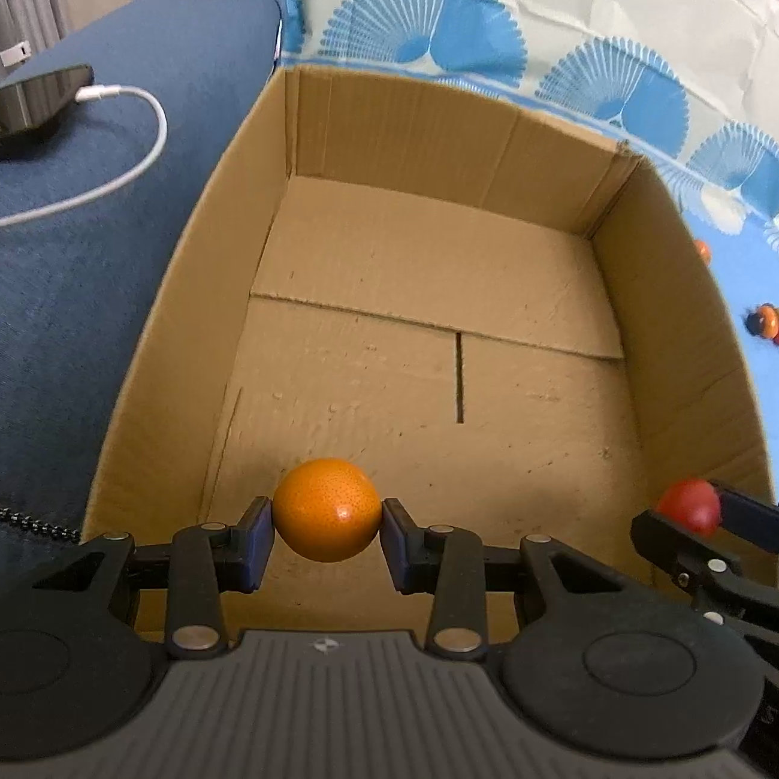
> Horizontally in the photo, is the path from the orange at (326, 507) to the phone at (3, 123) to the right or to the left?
Left.
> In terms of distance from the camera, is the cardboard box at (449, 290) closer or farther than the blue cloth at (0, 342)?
Farther.
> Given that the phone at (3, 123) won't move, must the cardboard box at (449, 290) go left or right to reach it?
Left.
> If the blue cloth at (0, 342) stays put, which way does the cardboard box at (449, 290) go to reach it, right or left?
Left.
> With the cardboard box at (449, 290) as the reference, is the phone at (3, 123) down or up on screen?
Up.
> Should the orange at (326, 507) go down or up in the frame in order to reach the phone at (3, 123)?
Up.
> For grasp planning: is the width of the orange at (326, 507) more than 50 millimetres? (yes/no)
No.
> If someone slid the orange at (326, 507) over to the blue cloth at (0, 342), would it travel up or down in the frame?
Up.
